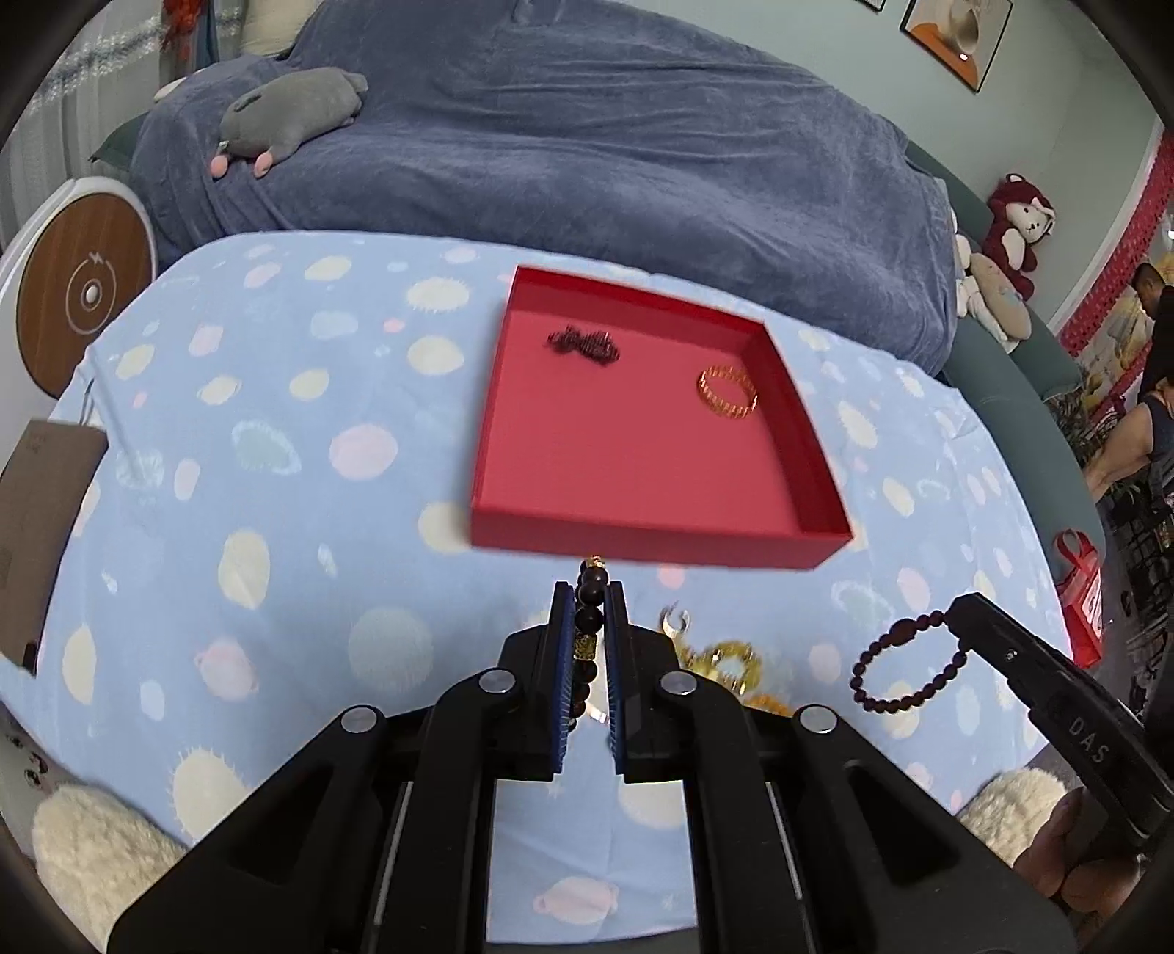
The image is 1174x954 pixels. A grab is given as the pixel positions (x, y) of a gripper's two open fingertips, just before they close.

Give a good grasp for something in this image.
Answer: [[542, 329], [580, 365]]

